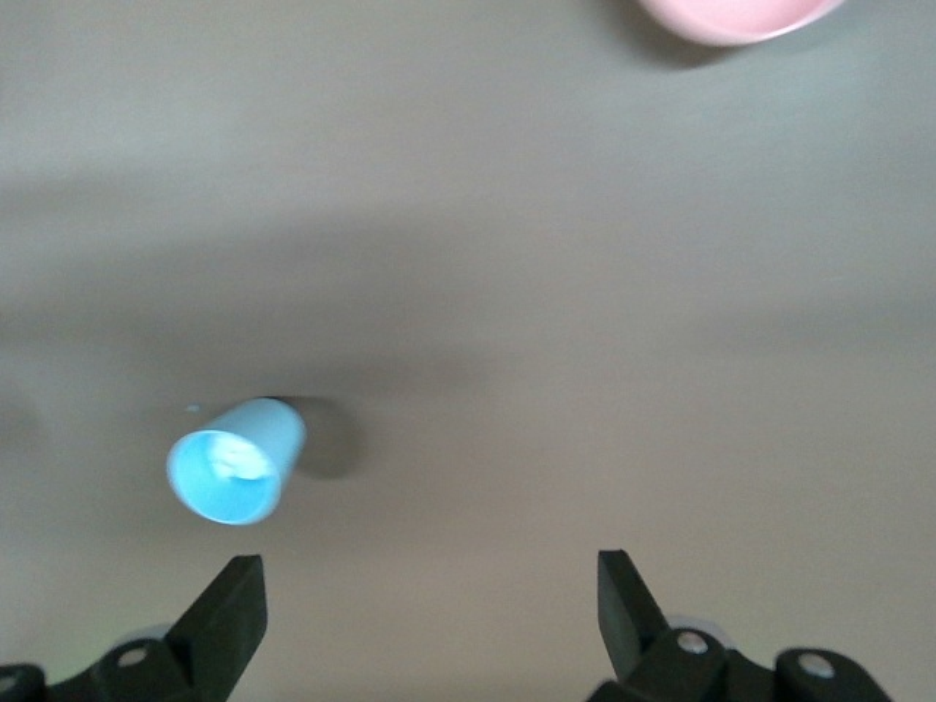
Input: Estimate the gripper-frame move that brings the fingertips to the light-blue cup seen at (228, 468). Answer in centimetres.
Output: left 16, down 5 and forward 24
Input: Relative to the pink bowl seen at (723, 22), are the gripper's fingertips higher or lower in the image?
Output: lower
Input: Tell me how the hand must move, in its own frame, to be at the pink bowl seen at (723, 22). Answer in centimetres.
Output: right 16, up 23 and forward 19
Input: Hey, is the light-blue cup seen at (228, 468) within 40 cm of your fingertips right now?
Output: yes
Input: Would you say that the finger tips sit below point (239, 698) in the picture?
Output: no
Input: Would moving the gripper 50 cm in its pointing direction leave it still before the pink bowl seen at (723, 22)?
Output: no
